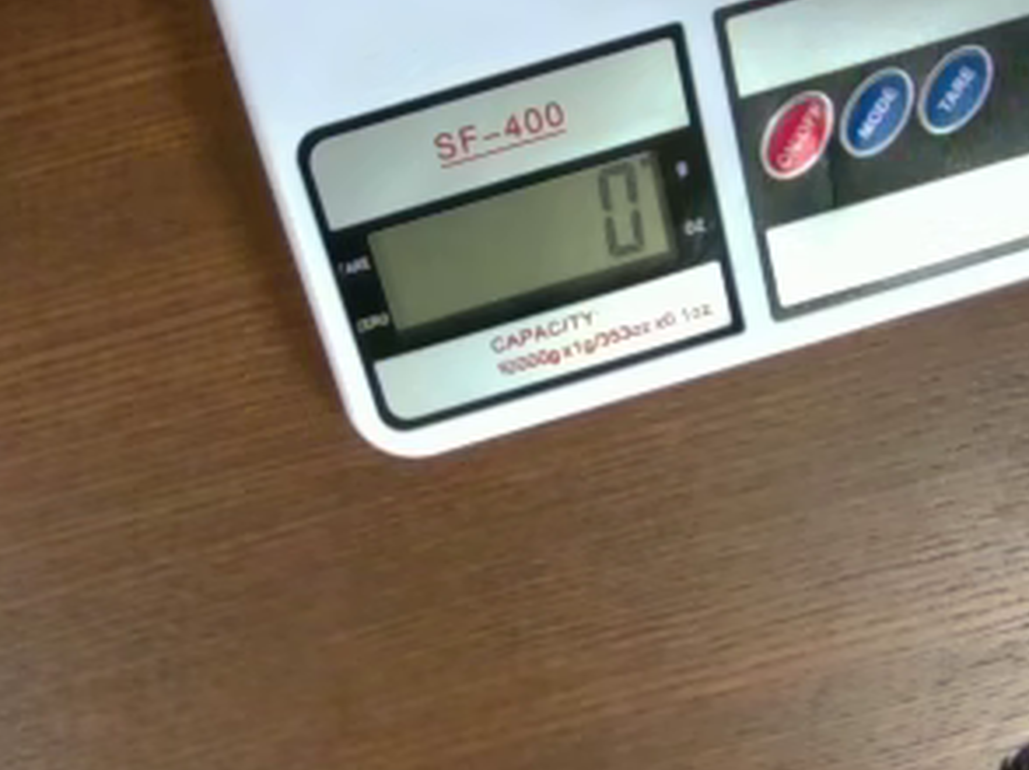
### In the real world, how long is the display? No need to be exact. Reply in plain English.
I'd guess 2 inches.

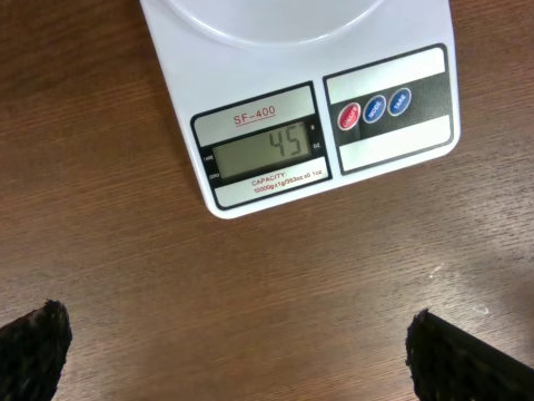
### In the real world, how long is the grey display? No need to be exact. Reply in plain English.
I'd guess 2 inches.

